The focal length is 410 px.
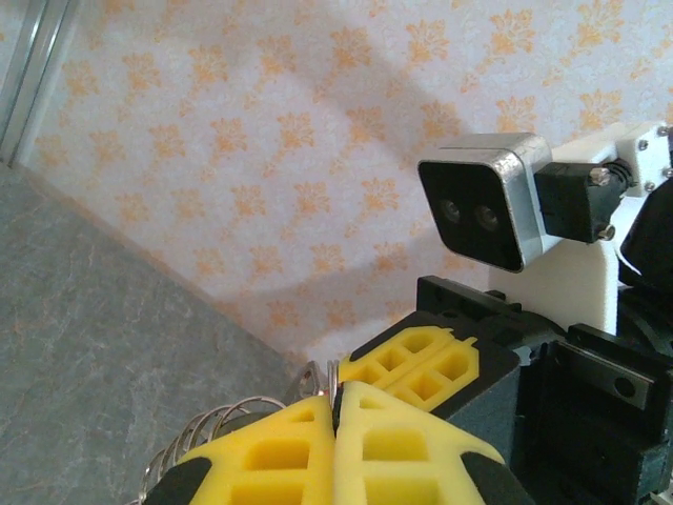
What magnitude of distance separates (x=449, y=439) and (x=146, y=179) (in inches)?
25.14

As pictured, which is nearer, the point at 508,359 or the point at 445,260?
the point at 508,359

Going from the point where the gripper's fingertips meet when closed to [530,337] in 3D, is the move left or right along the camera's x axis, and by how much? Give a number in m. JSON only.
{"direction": "right", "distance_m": 0.065}

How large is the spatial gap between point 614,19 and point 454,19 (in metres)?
0.173

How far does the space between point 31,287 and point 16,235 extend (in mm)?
89

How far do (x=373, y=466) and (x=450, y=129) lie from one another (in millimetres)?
526

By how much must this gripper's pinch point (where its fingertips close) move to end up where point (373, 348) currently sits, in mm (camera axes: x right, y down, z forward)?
(15, 1, 62)

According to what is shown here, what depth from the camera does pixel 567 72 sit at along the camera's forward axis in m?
0.484

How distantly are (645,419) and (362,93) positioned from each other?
1.581 ft

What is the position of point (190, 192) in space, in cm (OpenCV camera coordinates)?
(-20.9, -9.1, 61.3)

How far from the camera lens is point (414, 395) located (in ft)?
0.424

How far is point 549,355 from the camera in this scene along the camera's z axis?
14.0cm

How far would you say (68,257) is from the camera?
0.527 meters

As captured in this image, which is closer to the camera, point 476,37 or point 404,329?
point 404,329

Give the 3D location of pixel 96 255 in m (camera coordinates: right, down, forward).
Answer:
(-0.321, 0.002, 0.560)

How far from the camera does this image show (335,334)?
0.667m

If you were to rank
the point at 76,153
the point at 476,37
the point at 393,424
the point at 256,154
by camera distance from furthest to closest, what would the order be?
the point at 76,153
the point at 256,154
the point at 476,37
the point at 393,424

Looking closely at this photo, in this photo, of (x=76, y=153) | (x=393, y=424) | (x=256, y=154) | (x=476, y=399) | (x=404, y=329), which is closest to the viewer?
(x=393, y=424)

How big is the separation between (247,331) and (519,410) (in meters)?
0.531

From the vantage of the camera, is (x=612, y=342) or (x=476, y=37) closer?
(x=612, y=342)

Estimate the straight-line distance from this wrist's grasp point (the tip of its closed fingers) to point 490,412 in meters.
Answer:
0.058

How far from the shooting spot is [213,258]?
64.8cm

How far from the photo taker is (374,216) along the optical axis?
0.586 metres

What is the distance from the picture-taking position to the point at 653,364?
122 mm

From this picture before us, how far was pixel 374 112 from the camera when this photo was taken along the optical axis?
21.02 inches

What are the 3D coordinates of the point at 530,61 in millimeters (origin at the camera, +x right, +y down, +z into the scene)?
(236, -227, 486)

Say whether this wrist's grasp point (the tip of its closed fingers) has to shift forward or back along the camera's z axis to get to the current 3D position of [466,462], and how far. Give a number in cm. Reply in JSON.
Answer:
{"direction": "back", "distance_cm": 3.3}
